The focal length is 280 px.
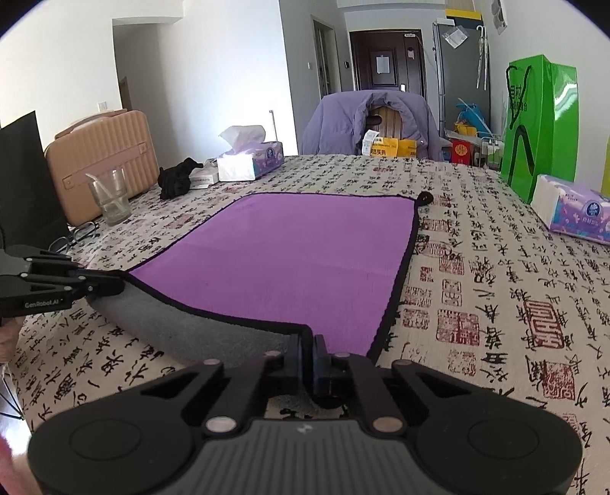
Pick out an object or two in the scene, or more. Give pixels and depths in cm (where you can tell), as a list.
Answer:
- glass [110,198]
- purple jacket [347,120]: 98.4 cm

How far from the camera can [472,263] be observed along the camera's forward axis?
0.252 metres

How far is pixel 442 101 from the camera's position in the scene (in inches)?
89.95

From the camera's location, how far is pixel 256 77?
95.87 inches

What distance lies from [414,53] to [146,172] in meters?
4.627

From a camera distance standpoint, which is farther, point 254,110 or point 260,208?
point 254,110

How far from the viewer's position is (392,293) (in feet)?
0.734

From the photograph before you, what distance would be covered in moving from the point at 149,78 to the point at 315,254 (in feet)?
14.402

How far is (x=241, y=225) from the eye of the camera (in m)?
0.370

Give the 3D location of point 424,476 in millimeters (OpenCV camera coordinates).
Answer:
(21, 37, 38)

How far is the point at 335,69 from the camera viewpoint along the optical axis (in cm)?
336.0

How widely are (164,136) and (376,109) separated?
359.2 cm

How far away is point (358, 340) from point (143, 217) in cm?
49.8

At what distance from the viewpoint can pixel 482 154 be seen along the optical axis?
1.506 m

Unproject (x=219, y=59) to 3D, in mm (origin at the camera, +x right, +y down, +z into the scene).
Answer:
(-990, -2445, 2404)

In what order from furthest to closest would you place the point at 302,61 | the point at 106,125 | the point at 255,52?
1. the point at 302,61
2. the point at 255,52
3. the point at 106,125

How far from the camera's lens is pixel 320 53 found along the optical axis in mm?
2901

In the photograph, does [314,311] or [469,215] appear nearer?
[314,311]
